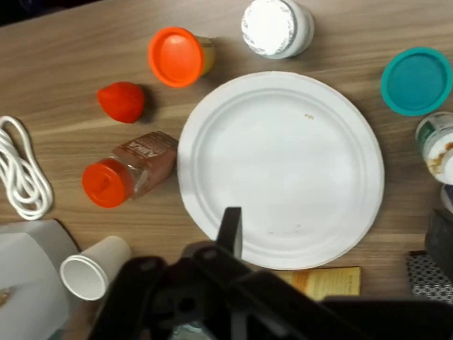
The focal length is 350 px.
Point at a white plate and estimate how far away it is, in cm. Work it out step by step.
Pixel: (280, 157)
Endpoints: (178, 170), (383, 170)
Size in pixels = 383 − 178 = 205 px
Physical size ≈ 21.7 cm
Depth = focal length × physical size ÷ size in pixels = 350 × 21.7 ÷ 205 = 37.0 cm
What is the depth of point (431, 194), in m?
0.34
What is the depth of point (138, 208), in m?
0.45
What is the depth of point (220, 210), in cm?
40.7
